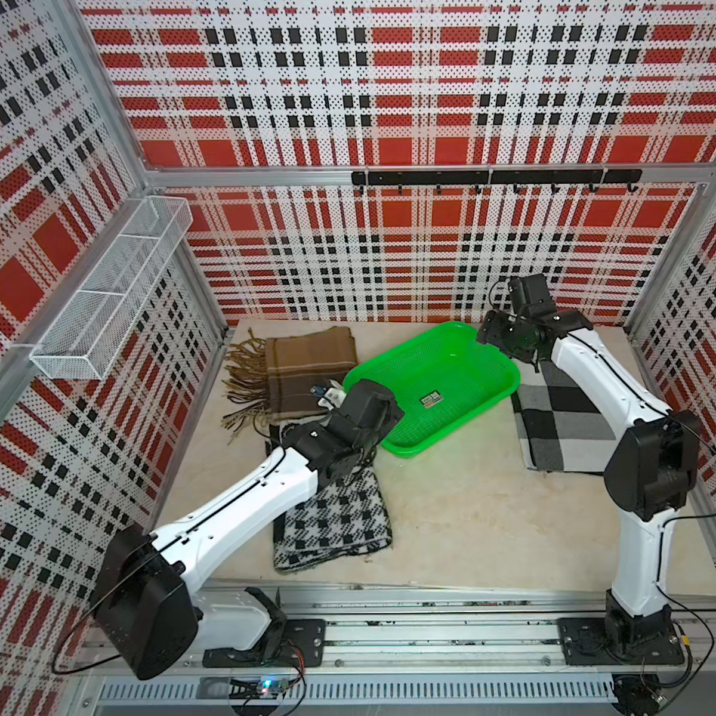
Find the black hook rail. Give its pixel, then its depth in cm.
(596, 179), 90.5 cm
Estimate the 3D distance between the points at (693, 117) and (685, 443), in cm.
69.9
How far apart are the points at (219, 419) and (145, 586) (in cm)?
67.5
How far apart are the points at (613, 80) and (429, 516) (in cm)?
89.8
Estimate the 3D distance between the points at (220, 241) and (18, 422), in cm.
58.8
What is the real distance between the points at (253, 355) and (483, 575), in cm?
78.2
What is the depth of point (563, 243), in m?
1.09
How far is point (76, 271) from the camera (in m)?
0.74
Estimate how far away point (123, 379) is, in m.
0.87
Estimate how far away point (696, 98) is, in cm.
82.2
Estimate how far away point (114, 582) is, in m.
0.42
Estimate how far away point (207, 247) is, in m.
1.07
